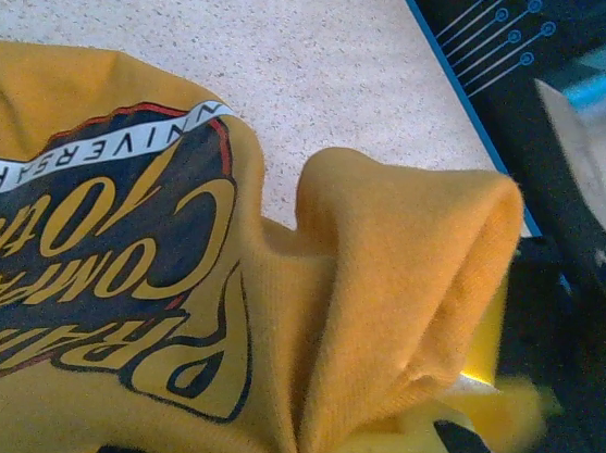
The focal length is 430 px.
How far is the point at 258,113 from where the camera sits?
389 millimetres

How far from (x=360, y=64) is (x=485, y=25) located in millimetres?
246

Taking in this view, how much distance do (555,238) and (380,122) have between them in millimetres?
348

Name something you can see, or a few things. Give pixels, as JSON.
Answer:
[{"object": "yellow t-shirt", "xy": [378, 284]}, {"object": "dark emblem", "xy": [107, 272]}]

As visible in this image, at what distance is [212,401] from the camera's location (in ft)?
0.23

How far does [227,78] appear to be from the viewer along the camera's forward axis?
382 mm

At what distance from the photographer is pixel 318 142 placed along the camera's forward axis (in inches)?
16.59

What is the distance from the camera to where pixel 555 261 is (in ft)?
0.48

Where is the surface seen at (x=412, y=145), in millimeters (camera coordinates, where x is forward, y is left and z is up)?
(516, -133, 99)

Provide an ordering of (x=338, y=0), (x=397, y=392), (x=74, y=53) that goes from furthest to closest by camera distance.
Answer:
1. (x=338, y=0)
2. (x=74, y=53)
3. (x=397, y=392)

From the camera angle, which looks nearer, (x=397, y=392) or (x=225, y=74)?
(x=397, y=392)

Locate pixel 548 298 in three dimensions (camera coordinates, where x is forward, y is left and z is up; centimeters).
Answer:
(14.9, -8.6, -2.5)

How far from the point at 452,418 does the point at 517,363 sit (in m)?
0.11

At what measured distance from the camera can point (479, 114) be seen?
661mm

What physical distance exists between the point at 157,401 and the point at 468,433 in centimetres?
4.7

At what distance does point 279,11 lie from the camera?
0.46 metres

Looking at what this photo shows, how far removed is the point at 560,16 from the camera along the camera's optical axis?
0.55m

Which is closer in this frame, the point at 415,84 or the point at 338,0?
the point at 338,0
